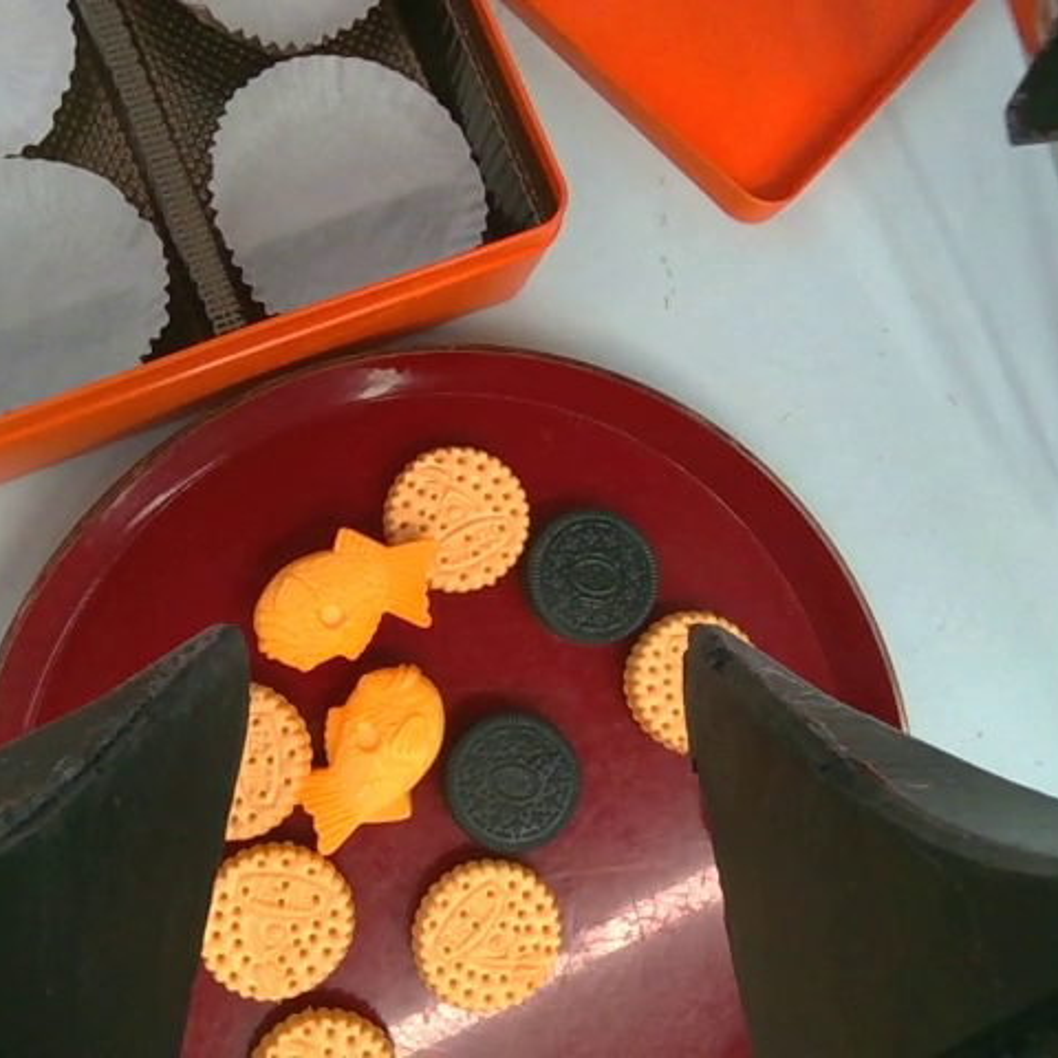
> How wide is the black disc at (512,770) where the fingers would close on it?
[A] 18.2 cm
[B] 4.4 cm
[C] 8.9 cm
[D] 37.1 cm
B
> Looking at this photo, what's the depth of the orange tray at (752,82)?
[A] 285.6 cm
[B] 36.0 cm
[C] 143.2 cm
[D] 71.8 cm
B
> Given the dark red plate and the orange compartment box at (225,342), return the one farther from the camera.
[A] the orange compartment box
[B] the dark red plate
B
